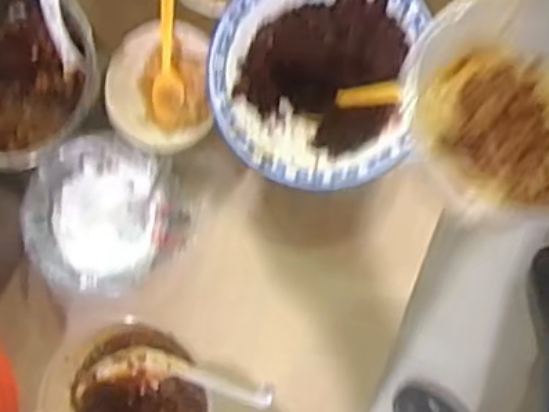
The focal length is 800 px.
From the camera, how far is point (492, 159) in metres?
0.455

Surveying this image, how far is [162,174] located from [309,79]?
154 millimetres

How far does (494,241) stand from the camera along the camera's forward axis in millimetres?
1433

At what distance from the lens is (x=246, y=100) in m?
0.714

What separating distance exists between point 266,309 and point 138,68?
0.252 meters

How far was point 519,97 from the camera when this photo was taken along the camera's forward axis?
1.487 feet

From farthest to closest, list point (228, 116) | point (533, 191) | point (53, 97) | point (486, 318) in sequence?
1. point (486, 318)
2. point (53, 97)
3. point (228, 116)
4. point (533, 191)

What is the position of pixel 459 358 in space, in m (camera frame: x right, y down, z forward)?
(0.330, 0.272, 1.429)

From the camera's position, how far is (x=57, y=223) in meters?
0.722

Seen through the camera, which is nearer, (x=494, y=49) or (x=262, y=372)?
(x=494, y=49)

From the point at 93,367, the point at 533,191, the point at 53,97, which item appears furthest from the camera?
the point at 53,97

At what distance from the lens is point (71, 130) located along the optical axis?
70.0cm

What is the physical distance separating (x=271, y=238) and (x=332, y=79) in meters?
0.159

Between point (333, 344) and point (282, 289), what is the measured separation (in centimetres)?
6.9

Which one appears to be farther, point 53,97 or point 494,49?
point 53,97

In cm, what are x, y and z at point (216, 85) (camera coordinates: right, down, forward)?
(-5.0, -10.5, 70.0)

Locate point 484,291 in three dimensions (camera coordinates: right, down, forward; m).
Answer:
(0.378, 0.153, 1.441)

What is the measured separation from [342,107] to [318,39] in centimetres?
6.2

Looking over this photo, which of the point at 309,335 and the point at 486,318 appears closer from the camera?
the point at 309,335

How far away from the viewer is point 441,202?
721mm

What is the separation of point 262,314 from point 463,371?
78.4cm

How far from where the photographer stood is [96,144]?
716 millimetres

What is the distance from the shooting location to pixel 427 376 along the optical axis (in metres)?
1.430
